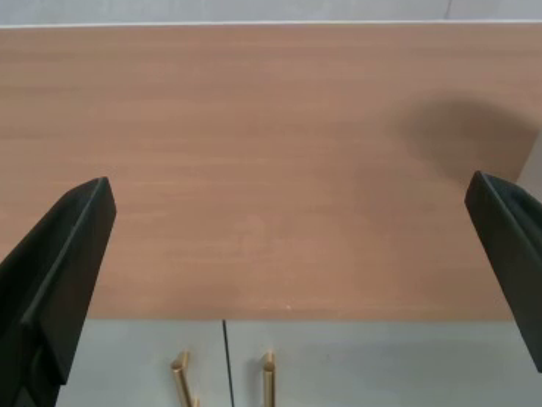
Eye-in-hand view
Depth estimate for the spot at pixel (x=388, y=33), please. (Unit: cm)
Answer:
78.6
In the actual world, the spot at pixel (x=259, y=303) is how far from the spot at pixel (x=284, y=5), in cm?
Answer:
58.2
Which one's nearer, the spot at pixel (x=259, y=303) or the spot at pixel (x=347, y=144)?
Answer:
spot at pixel (x=259, y=303)
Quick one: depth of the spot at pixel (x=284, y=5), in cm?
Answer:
79.2
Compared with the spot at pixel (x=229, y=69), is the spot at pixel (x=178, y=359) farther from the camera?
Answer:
no
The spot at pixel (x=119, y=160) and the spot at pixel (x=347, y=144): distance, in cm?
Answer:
25.1
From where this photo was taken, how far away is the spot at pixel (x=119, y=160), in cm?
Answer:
51.4
